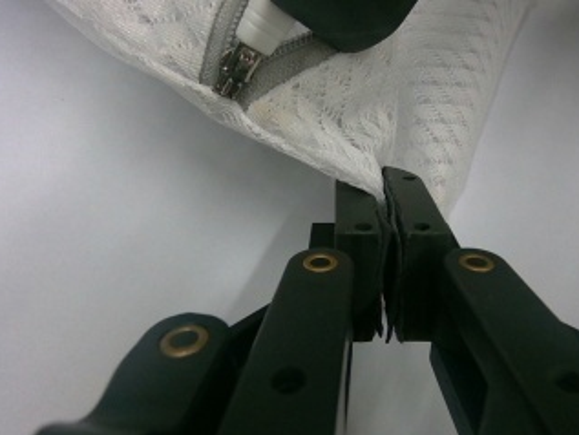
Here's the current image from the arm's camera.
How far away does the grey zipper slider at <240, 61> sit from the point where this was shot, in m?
The depth is 0.085 meters.
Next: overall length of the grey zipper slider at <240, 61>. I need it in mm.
My estimate is 11 millimeters.
